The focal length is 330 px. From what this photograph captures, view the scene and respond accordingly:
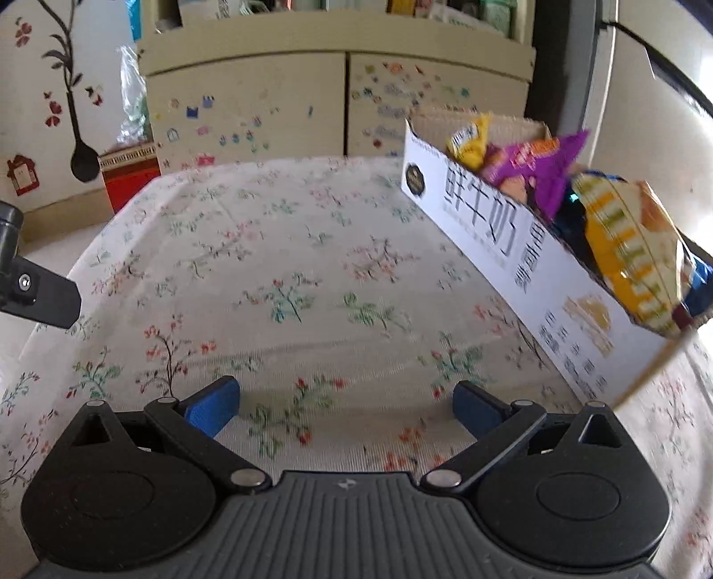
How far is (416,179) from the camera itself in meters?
0.288

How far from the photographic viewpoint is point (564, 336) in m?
0.151

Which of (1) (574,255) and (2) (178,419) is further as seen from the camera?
(1) (574,255)

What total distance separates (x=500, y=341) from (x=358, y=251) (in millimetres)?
119

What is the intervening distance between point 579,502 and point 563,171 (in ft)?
0.611

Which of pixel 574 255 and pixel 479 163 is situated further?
pixel 479 163

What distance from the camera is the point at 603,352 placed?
0.124 metres

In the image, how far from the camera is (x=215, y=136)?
0.379 m

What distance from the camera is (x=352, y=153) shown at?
1.394 ft

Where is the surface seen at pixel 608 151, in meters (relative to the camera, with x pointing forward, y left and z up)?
(0.330, -0.379, 0.221)

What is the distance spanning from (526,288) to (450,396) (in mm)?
82

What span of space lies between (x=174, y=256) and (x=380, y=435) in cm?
20.3

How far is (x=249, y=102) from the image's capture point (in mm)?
356

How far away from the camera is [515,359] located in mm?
167

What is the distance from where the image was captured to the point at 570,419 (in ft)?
0.244

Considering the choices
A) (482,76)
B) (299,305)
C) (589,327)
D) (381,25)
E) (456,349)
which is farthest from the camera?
(482,76)

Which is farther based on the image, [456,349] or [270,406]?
[456,349]

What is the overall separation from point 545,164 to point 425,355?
0.141m

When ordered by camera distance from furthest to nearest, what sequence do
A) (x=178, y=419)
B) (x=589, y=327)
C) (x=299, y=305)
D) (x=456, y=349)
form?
1. (x=299, y=305)
2. (x=456, y=349)
3. (x=589, y=327)
4. (x=178, y=419)

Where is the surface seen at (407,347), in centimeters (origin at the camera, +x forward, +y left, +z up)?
(17.5, -3.3, -2.3)

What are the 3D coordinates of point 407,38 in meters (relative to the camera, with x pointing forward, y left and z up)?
(0.316, -0.077, 0.337)

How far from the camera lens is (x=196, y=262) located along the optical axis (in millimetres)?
230

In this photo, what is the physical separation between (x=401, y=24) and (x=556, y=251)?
36.3 centimetres
